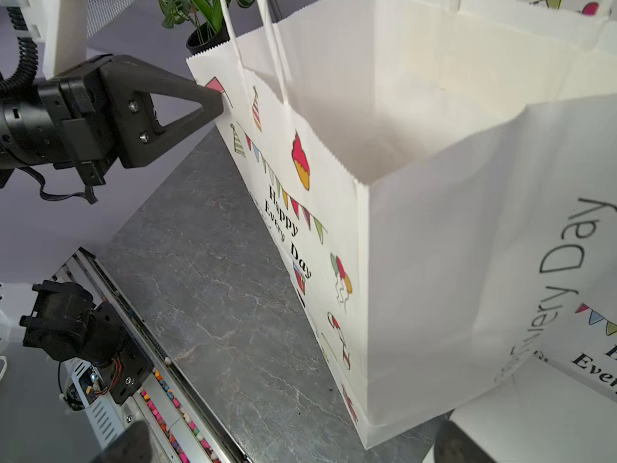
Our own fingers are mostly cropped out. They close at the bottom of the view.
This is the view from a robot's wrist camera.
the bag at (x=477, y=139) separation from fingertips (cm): 9.5
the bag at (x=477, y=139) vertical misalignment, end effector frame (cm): 7.6 up
